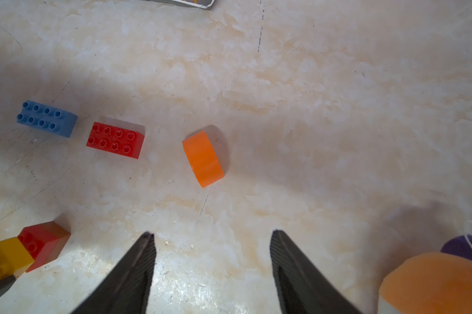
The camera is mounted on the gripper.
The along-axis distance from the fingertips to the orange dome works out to 0.133 metres.
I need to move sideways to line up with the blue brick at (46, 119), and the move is 0.224 metres to the left.
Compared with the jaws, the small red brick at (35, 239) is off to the left.
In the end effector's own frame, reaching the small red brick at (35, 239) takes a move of 0.192 metres to the left, 0.099 metres down and 0.079 metres forward.
